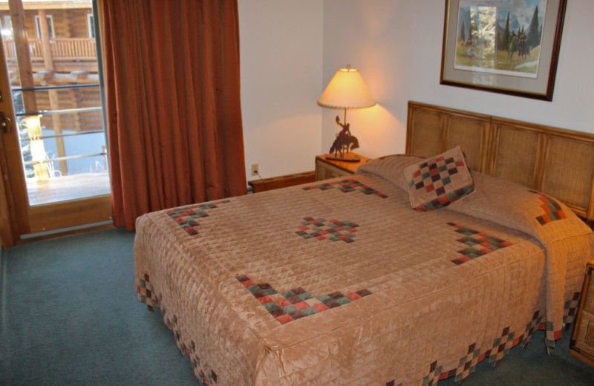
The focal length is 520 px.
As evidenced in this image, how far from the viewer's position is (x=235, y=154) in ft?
14.7

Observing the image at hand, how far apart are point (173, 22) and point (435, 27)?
194 centimetres

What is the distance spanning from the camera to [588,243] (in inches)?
106

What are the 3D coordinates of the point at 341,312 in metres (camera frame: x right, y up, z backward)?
(0.17, -0.45, -1.99)

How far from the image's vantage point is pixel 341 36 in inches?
178

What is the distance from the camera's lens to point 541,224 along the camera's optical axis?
2607mm

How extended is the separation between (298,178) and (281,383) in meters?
3.30

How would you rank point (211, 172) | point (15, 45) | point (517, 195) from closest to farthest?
point (517, 195) < point (15, 45) < point (211, 172)

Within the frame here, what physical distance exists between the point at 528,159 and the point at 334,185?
1203 millimetres

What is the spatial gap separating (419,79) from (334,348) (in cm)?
248

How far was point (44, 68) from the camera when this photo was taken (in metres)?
3.83

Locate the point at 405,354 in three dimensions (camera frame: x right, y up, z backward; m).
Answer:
(0.44, -0.65, -2.11)

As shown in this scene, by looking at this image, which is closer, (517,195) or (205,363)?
(205,363)

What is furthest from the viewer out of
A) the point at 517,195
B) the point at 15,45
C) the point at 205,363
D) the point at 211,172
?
the point at 211,172

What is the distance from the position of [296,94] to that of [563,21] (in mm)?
2452

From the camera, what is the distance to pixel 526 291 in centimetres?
251

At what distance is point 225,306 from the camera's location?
6.82 feet

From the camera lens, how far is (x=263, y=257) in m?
2.44

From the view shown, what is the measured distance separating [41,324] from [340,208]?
1.83 metres

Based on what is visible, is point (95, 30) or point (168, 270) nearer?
point (168, 270)

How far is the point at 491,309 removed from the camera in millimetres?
2381

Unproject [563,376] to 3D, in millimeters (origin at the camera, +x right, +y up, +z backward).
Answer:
(1294, -891, -2535)

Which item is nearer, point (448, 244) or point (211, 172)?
point (448, 244)
